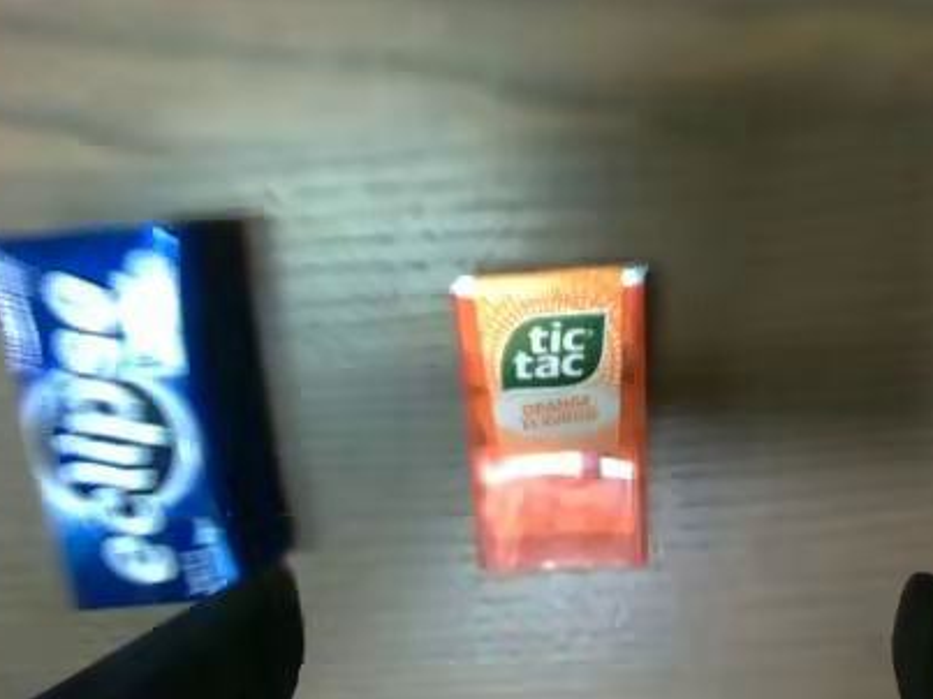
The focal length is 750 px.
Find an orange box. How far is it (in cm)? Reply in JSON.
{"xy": [547, 320], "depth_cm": 15.7}
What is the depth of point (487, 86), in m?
0.163
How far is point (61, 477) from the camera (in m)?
0.151
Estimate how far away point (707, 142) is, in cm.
16.7
